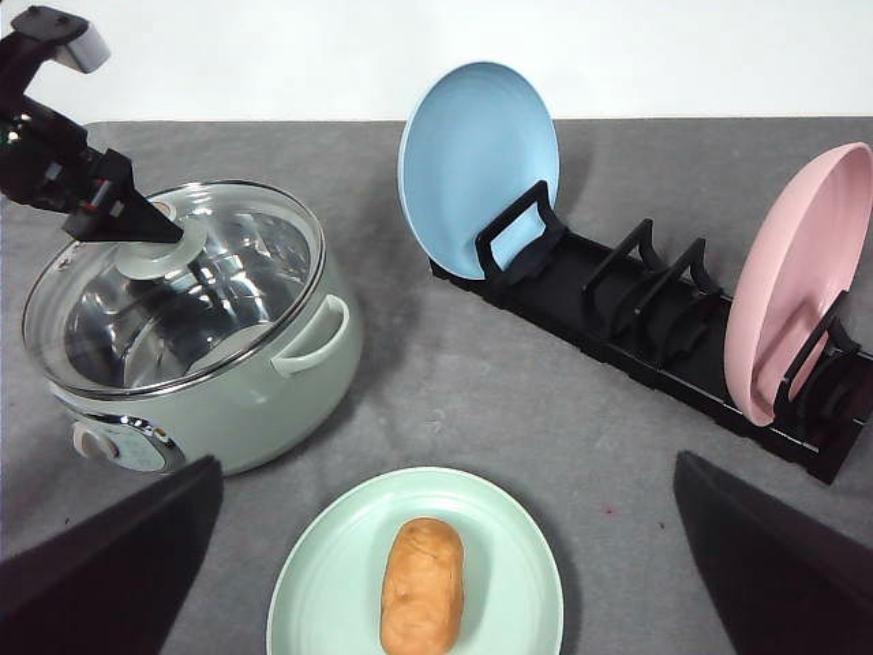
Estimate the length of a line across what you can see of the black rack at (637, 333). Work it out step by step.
Actual span ≈ 13.0 cm
Edge pixels: (630, 376), (703, 240)
Span in the image = √((703 - 630)² + (376 - 240)²) = 154 px
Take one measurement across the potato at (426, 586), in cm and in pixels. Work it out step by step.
Actual span ≈ 5.0 cm
Edge pixels: (383, 586), (461, 586)
Span in the image = 461 - 383 = 78 px
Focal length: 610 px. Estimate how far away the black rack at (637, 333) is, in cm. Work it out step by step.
Distance = focal length × actual span / span in the image = 610 × 13.0 / 154 = 51.5 cm
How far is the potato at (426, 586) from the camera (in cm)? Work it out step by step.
Distance = focal length × actual span / span in the image = 610 × 5.0 / 78 = 39.1 cm
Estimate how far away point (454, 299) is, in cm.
63.1
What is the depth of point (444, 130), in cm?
56.9
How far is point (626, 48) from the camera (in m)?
0.740
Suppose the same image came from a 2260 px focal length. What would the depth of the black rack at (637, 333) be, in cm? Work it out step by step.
Distance = focal length × actual span / span in the image = 2260 × 13.0 / 154 = 190.8 cm
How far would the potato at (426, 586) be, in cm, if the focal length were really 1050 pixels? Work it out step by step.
Distance = focal length × actual span / span in the image = 1050 × 5.0 / 78 = 67.3 cm
